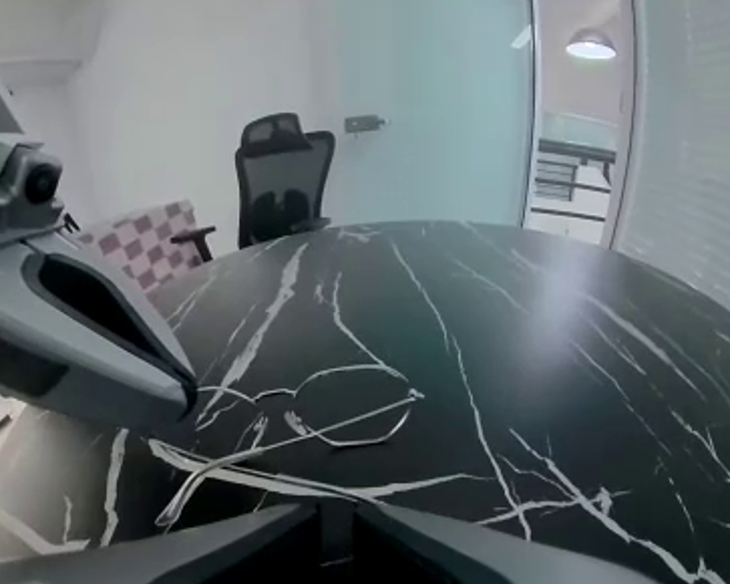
[request] Find a black marble table. Give the pixel, then the depth in metres.
[reply] [608, 411], 0.15 meters
[request] How much distance lies between pixel [572, 333] and pixel [475, 192], point to point, in metres? Leave out the unit.
[reply] 1.50
[request] Can the camera see the office chair right now?
[reply] yes
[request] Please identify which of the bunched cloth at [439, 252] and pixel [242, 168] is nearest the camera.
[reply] no bunched cloth visible
[request] Give the pixel coordinates of a checkered seat.
[reply] [153, 230]
